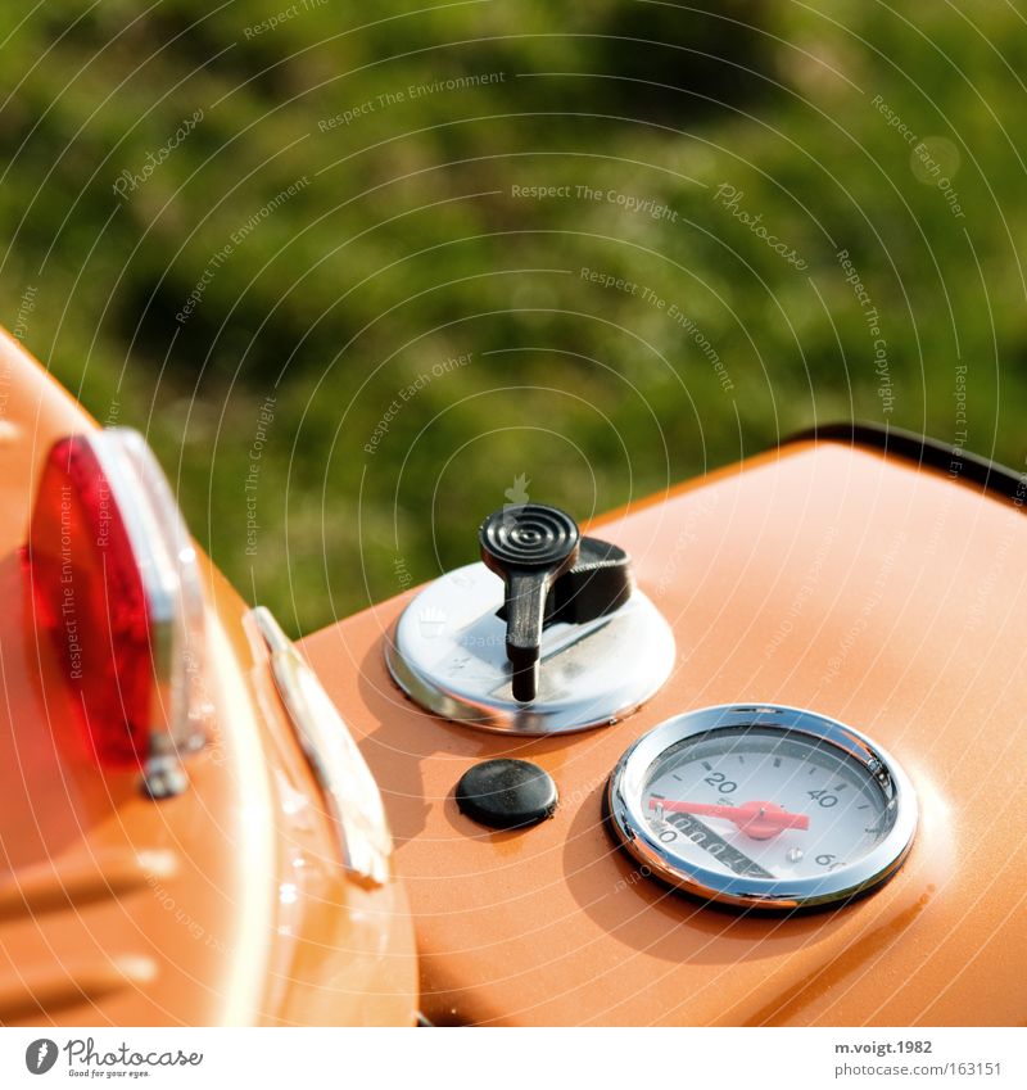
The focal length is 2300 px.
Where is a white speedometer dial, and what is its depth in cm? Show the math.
Pixel: (763, 806)
Edge pixels: (611, 788), (914, 822)
Span in the image = √((914 − 611)² + (822 − 788)²) = 305 px
Actual span ≈ 5.5 cm
Depth = focal length × actual span ÷ span in the image = 2300 × 5.5 ÷ 305 = 41.5 cm
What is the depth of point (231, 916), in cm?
35.4
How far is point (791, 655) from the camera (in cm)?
45.3
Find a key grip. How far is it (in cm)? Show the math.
Pixel: (526, 578)
Edge pixels: (521, 701), (532, 503)
Span in the image = √((532 − 521)² + (701 − 503)²) = 198 px
Actual span ≈ 3.7 cm
Depth = focal length × actual span ÷ span in the image = 2300 × 3.7 ÷ 198 = 43.0 cm
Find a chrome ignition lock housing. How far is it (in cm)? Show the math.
Pixel: (534, 632)
Edge pixels: (385, 645), (665, 622)
Span in the image = √((665 − 385)² + (645 − 622)²) = 281 px
Actual span ≈ 5.4 cm
Depth = focal length × actual span ÷ span in the image = 2300 × 5.4 ÷ 281 = 44.2 cm
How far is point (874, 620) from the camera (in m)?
0.464
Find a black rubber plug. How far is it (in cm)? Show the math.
Pixel: (506, 794)
Edge pixels: (456, 792), (559, 796)
Span in the image = √((559 − 456)² + (796 − 792)²) = 103 px
Actual span ≈ 1.9 cm
Depth = focal length × actual span ÷ span in the image = 2300 × 1.9 ÷ 103 = 42.4 cm
